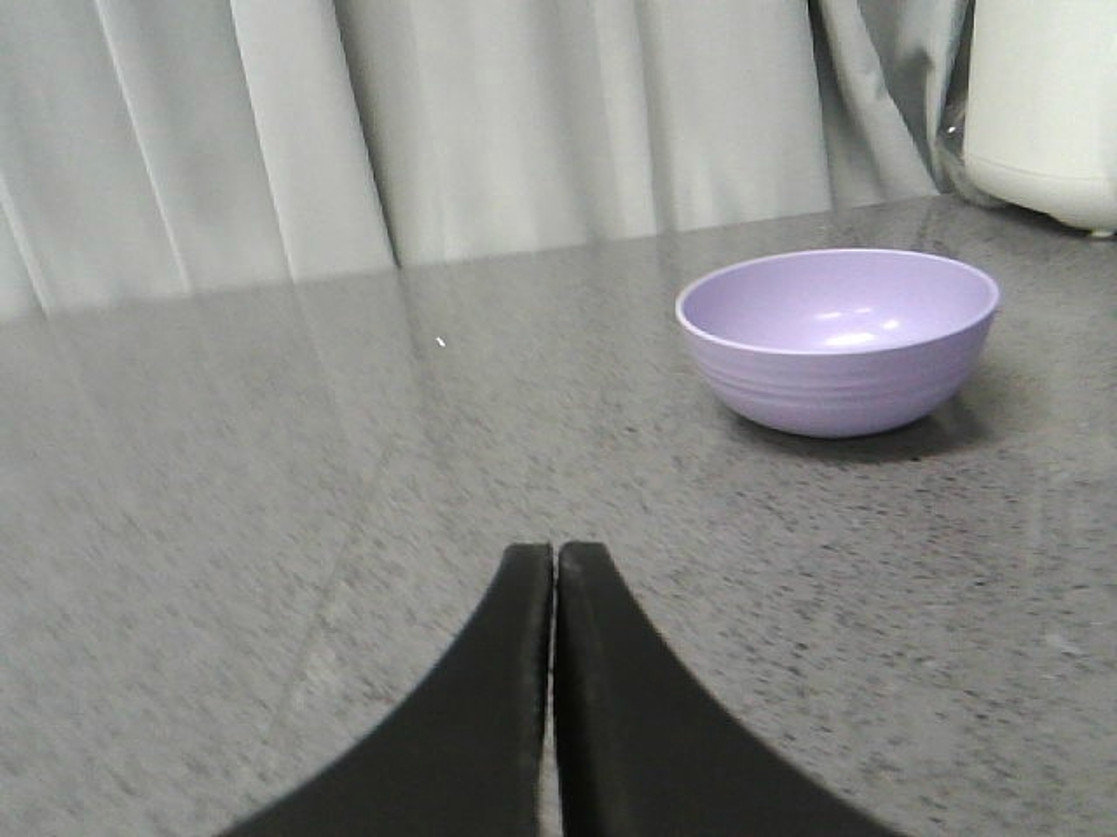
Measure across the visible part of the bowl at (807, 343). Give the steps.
True size ≈ 11.8 cm
Edges: (688, 343), (983, 343)
Apparent size = 983 - 688 = 295 px
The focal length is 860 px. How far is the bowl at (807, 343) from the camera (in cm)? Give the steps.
Distance = focal length × true size / apparent size = 860 × 11.8 / 295 = 34.4 cm
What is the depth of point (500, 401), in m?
0.462
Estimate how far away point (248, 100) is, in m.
0.732
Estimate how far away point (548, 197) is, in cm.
74.6
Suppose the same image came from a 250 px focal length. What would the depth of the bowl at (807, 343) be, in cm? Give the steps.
Distance = focal length × true size / apparent size = 250 × 11.8 / 295 = 10.0 cm
